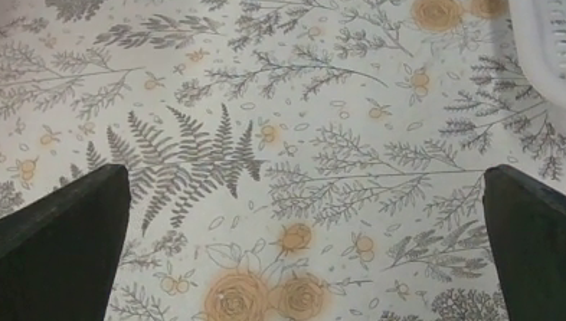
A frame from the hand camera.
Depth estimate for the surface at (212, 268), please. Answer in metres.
The camera is 0.415 m from the surface at (212, 268).
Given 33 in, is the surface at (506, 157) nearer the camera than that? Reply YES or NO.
YES
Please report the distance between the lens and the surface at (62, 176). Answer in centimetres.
The camera is 46.7 cm from the surface at (62, 176).
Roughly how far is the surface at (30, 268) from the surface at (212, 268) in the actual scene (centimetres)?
That's roughly 31.8 cm.
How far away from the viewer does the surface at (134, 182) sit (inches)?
The surface at (134, 182) sits about 17.9 in away.
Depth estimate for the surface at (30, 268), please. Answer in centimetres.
I'd say 10.1 cm.
